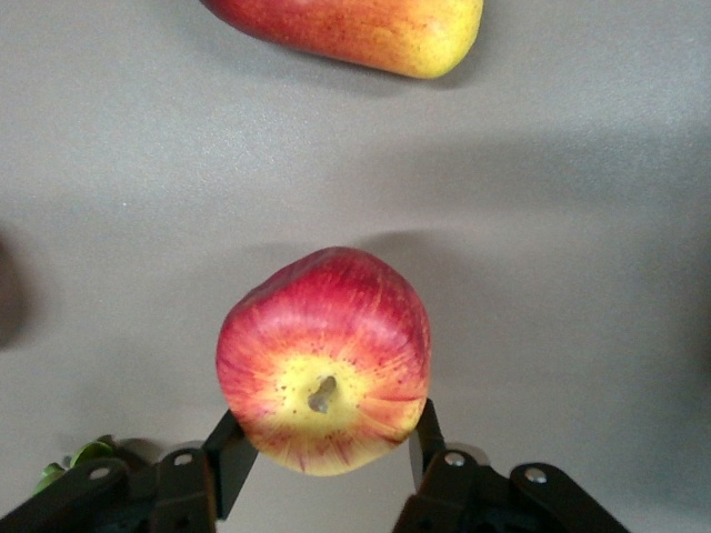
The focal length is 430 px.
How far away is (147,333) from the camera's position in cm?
22.6

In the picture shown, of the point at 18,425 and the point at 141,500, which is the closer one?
the point at 141,500

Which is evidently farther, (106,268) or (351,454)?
(106,268)

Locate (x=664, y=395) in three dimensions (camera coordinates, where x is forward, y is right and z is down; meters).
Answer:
(0.214, 0.153, 0.062)

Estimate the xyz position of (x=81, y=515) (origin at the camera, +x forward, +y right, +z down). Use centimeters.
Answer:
(9.4, -6.1, 5.4)

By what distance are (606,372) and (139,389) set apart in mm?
245

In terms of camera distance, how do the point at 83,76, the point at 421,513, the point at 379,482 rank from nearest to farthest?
the point at 421,513, the point at 83,76, the point at 379,482

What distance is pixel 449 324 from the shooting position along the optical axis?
0.213 metres

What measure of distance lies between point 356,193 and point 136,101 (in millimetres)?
109

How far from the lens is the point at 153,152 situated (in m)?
0.201

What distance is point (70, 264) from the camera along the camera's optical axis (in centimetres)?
21.9

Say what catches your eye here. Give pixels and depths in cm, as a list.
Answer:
- apple [323, 361]: 11.9 cm

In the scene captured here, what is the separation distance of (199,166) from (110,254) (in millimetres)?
67

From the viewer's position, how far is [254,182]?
202 millimetres

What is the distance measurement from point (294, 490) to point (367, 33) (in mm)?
232

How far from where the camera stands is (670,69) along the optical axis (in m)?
0.177

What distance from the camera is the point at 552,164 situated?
0.624 feet

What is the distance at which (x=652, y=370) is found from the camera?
21.1 cm
